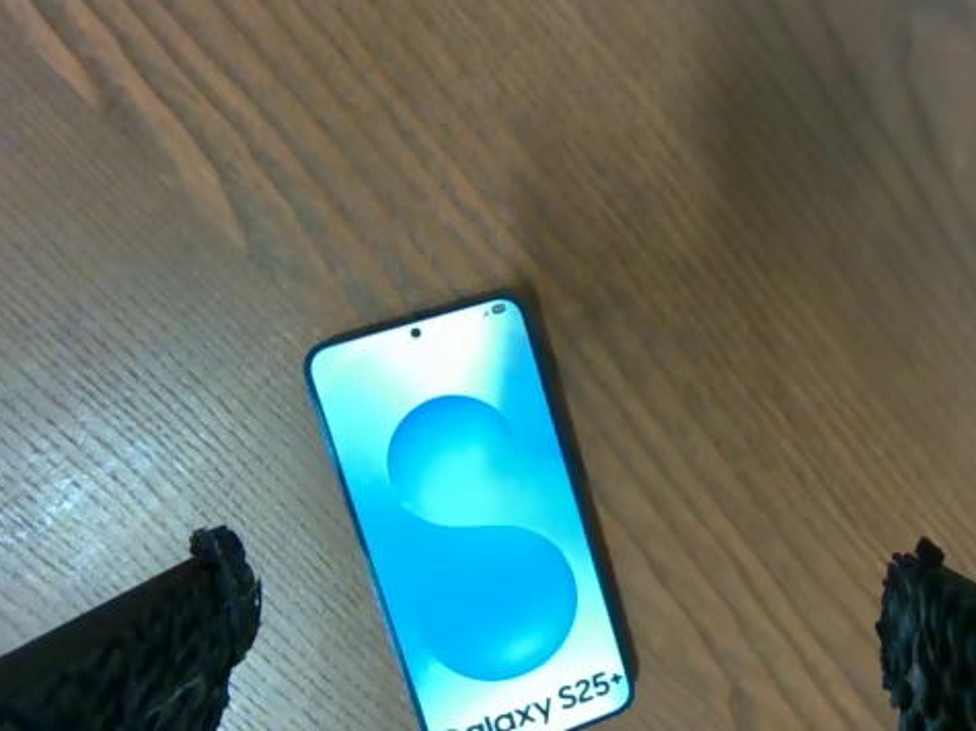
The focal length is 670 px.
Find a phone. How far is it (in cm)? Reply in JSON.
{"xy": [446, 432], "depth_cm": 22.5}
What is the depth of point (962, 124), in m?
0.27
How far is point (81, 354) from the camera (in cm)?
20.5
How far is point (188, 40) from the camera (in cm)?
20.7
